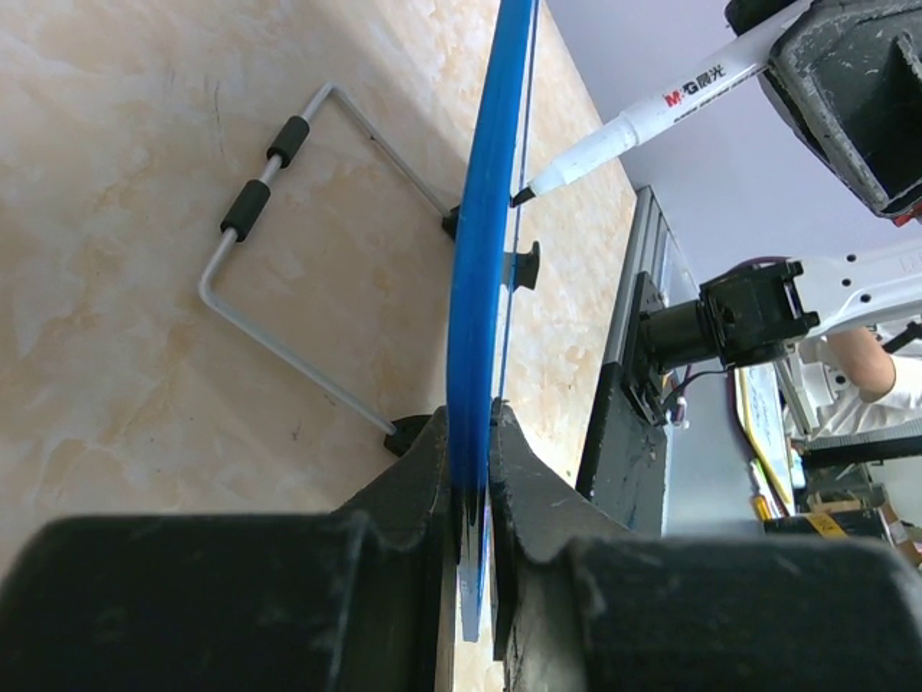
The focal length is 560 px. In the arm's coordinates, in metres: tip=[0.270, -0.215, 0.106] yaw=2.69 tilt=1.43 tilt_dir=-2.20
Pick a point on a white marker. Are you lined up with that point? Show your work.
White marker: pixel (741, 58)
Where the gripper would land if it went straight down: (269, 475)
Offset right in the image ≈ 0.005 m
Offset up in the image ≈ 0.078 m
Image right, in the arm's axes = (cos(yaw), sin(yaw)) = (cos(2.69), sin(2.69)) = (-0.900, 0.436)
Image up, in the arm's axes = (-sin(yaw), cos(yaw)) = (-0.436, -0.900)
Move = offset right · image right + offset up · image up = 0.005 · (-0.900, 0.436) + 0.078 · (-0.436, -0.900) = (-0.039, -0.068) m
Target = tip + move = (0.270, -0.215) + (-0.039, -0.068) = (0.231, -0.283) m
Distance to move = √((-0.039)² + (-0.068)²) = 0.078 m
Lined up (within 0.02 m)? 0.078 ≥ 0.02, so no
